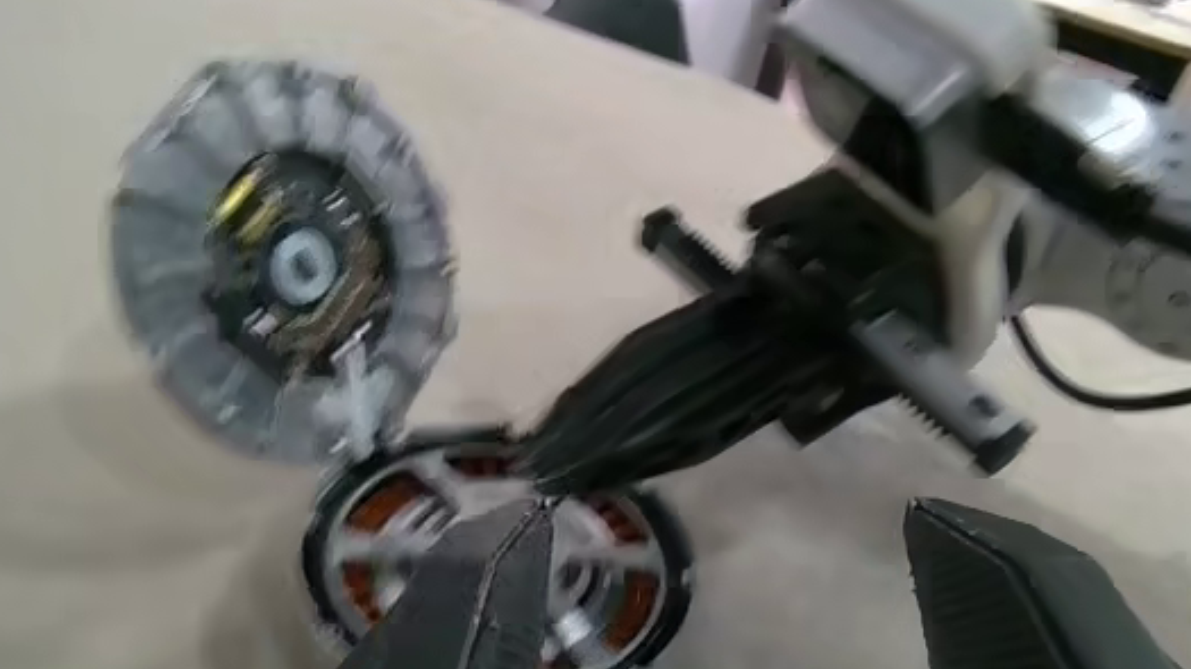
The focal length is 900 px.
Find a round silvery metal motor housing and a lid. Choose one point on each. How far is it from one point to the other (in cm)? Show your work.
Round silvery metal motor housing: at (620, 556), depth ~ 21.3 cm
Lid: at (282, 243), depth ~ 19.7 cm
Offset across the image ~ 10.3 cm
Depth offset = 21.3 - 19.7 = 1.6 cm
Total distance = sqrt(offset across the image**2 + depth offset**2) = sqrt(10.3**2 + 1.6**2) = 10.4 cm
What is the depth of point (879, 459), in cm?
31.7
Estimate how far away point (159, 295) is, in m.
0.167
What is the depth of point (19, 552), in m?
0.208
